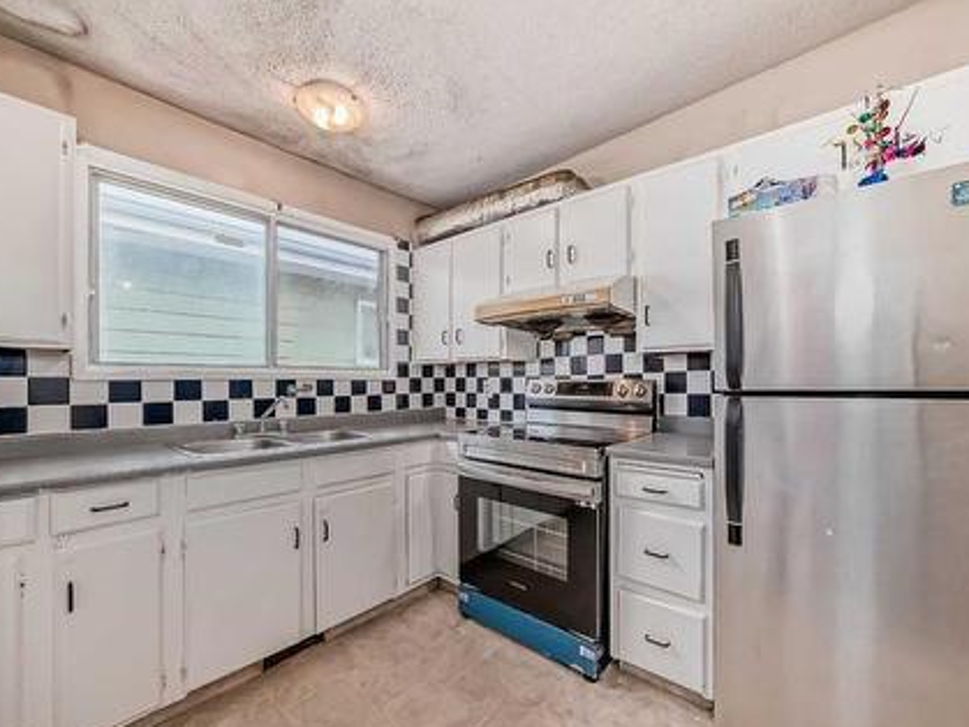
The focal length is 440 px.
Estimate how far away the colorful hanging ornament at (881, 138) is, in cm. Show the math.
Edges: (879, 89), (879, 183)
Real size ≈ 30.9 cm
Apparent size = 183 - 89 = 94 px
Distance = focal length × real size / apparent size = 440 × 30.9 / 94 = 144.6 cm
